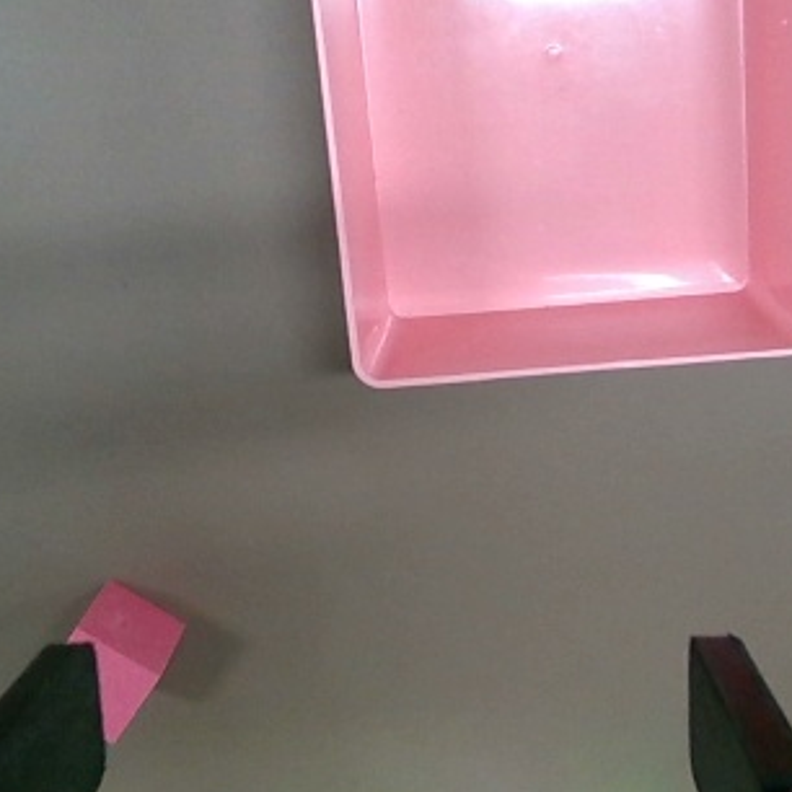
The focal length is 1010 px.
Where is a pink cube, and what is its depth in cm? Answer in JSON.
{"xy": [135, 635], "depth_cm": 63.2}
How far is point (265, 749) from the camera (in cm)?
68.6
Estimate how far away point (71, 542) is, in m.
0.652
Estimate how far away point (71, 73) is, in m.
0.582
